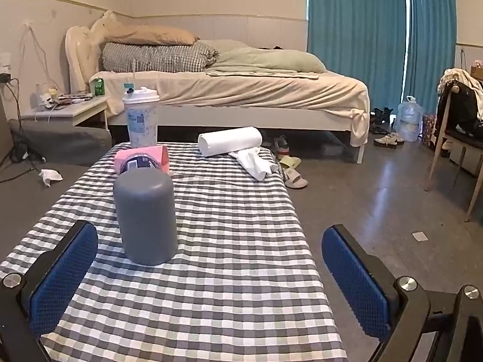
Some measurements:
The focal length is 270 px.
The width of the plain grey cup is 6.6 centimetres.
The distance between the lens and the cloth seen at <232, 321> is 22.2 centimetres.
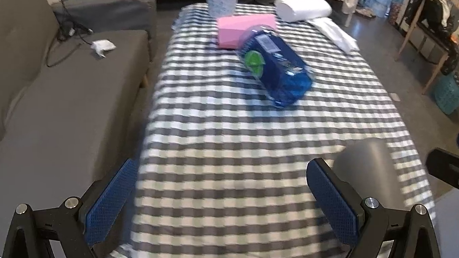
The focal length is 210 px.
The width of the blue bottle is 6.1 centimetres.
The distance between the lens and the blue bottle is 24.2 centimetres.
